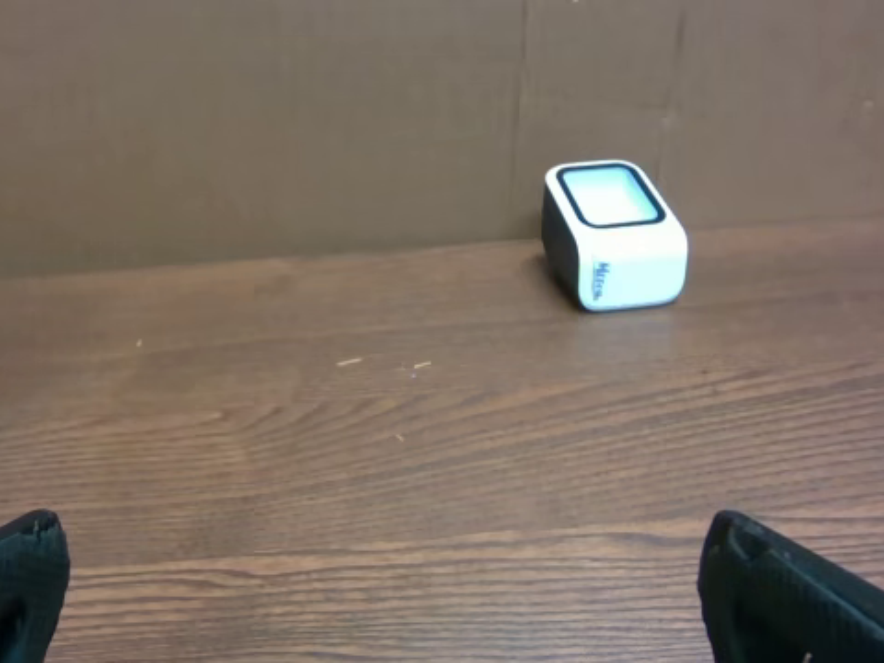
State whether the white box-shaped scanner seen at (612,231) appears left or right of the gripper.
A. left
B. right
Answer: B.
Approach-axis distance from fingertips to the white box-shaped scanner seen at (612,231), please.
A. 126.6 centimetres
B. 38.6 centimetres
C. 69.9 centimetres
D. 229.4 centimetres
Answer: B.
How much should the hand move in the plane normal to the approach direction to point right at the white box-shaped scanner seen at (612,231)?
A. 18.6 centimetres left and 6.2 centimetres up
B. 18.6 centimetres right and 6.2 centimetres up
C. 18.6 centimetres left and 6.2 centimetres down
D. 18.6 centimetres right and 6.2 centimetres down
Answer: D.
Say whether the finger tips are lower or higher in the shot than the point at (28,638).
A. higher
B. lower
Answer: A.
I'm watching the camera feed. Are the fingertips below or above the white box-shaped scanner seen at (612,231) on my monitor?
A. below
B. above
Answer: A.
